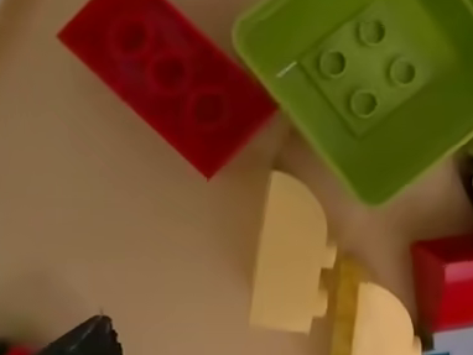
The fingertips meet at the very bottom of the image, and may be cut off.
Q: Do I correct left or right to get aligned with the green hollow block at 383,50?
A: right
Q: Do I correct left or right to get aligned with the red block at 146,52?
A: left
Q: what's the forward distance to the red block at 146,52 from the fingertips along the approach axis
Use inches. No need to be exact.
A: 3 in
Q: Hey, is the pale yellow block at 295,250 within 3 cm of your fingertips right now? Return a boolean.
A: false
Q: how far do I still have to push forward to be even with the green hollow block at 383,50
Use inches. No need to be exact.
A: 4 in
